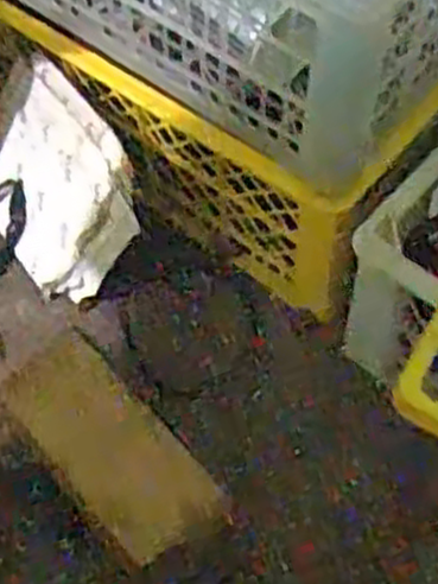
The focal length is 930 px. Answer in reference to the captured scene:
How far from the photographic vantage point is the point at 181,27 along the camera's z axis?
0.553m

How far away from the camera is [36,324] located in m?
0.665

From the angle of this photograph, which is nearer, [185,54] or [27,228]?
[185,54]

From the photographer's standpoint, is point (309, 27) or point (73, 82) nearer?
point (309, 27)

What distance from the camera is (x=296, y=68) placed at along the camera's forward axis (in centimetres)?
51.5

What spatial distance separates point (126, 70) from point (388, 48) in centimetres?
18.8

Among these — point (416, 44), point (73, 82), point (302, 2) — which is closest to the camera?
point (302, 2)

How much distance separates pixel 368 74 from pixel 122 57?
0.177 m

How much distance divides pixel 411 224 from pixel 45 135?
286mm

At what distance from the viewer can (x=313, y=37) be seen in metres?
0.487

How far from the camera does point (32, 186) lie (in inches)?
27.07

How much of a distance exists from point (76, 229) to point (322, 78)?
0.227 meters

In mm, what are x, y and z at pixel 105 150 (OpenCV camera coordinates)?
(-79, -98, 639)

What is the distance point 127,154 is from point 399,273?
8.40 inches

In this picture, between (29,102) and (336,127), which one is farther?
(29,102)

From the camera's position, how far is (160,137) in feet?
2.106

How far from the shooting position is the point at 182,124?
0.618 m

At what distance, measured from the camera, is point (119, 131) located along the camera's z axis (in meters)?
0.658

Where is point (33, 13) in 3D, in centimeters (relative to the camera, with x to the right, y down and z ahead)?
(-13.1, -19.5, 63.9)

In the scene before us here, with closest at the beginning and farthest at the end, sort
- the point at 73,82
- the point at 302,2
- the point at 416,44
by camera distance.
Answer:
1. the point at 302,2
2. the point at 416,44
3. the point at 73,82

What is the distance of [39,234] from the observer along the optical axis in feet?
2.232

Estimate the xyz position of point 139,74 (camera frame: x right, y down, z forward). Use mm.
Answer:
(-53, -145, 608)

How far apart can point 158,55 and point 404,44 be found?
0.523 ft
